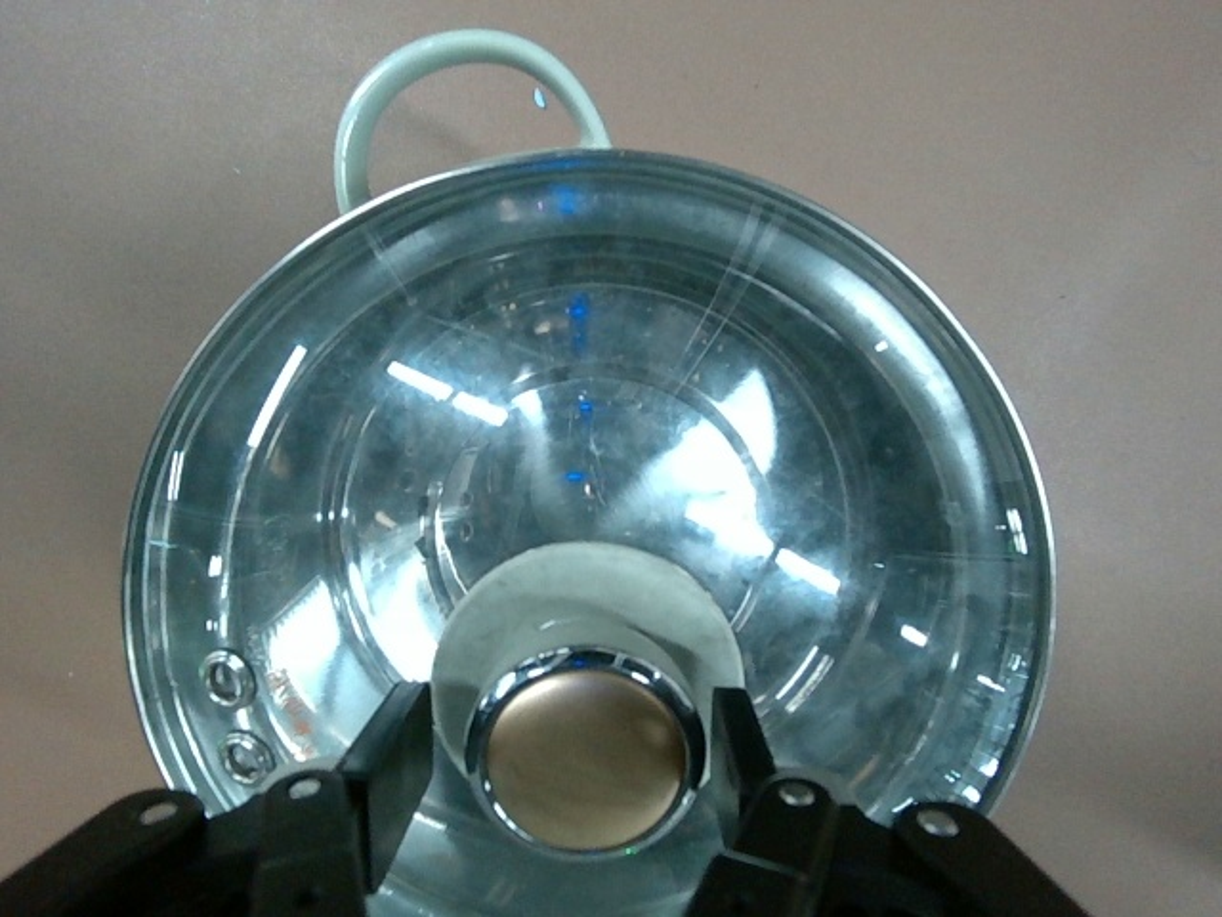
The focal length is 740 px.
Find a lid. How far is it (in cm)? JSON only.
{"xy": [642, 352], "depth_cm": 21.0}
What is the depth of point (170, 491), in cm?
17.9
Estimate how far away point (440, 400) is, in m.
0.209
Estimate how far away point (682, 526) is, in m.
0.226
